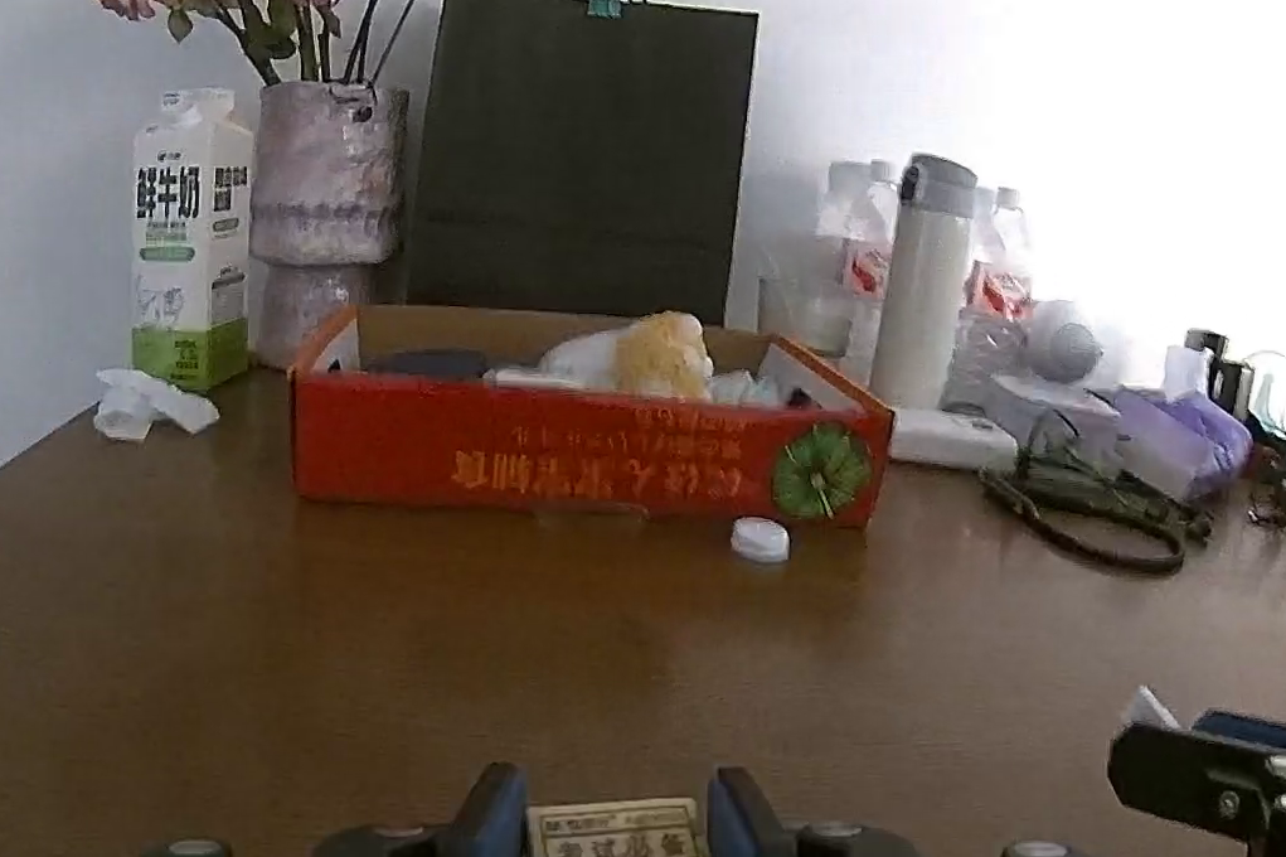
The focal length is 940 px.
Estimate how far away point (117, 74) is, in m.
0.720
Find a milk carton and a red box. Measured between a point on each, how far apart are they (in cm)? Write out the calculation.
Milk carton: pixel (190, 243), depth ~ 62.0 cm
Red box: pixel (585, 451), depth ~ 49.0 cm
Offset in the image plane ~ 34.9 cm
Depth offset = 62.0 - 49.0 = 13.0 cm
Distance = sqrt(offset in the image plane**2 + depth offset**2) = sqrt(34.9**2 + 13.0**2) = 37.2 cm
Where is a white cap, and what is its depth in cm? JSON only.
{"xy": [761, 542], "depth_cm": 48.2}
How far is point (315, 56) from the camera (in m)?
0.624
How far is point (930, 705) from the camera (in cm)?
36.7
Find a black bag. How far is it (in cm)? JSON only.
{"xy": [578, 155], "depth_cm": 68.4}
